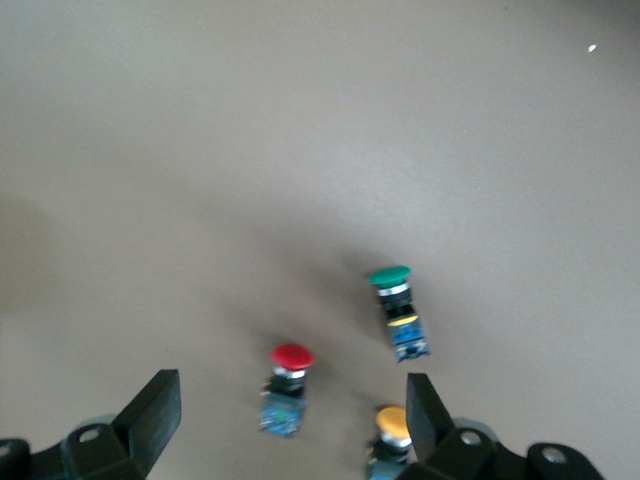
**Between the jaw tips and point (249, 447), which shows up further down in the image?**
point (249, 447)

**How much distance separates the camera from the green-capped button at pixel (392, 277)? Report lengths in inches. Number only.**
13.0

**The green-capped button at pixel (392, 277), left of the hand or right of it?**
right

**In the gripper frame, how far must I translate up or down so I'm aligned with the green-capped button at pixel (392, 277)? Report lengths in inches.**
up 0.4

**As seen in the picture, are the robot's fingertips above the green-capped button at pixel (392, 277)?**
no

